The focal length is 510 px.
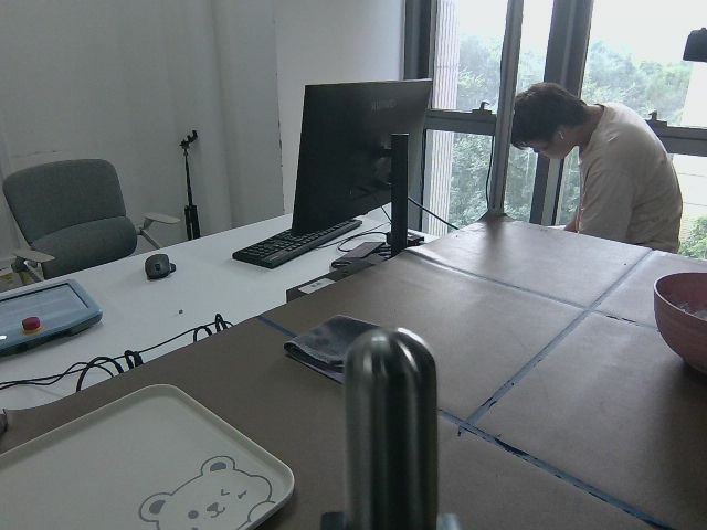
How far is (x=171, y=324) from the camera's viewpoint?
1.048 m

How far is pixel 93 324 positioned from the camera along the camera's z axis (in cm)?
104.1

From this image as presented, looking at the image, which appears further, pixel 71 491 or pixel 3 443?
pixel 3 443

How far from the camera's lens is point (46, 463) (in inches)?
21.26

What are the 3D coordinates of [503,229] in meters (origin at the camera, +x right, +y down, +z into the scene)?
(0.374, -0.098, 1.288)

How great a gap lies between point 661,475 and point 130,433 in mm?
571

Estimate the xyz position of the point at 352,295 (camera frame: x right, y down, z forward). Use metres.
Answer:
(-0.002, 0.049, 0.929)

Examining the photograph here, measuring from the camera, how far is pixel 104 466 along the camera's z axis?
0.535 m

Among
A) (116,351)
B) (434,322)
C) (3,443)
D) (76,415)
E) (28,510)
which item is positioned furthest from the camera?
(116,351)

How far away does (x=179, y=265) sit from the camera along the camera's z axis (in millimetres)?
1350

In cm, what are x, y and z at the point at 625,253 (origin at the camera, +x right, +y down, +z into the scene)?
(59.6, -3.2, 112.6)

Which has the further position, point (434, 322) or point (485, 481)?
point (434, 322)

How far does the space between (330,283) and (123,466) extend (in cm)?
57.8

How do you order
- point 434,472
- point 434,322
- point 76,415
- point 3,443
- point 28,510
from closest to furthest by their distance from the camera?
point 434,472 < point 28,510 < point 3,443 < point 76,415 < point 434,322

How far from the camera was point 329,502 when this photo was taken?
0.492 metres

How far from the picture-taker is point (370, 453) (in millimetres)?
106

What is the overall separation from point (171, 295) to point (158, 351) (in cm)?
25.8

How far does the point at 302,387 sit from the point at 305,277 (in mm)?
617

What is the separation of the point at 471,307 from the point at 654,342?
0.277m

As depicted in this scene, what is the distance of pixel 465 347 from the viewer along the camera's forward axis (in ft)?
2.490

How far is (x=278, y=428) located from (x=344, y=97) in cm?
74.2

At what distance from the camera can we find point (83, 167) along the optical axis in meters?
2.083

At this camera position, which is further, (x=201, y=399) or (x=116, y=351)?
(x=116, y=351)
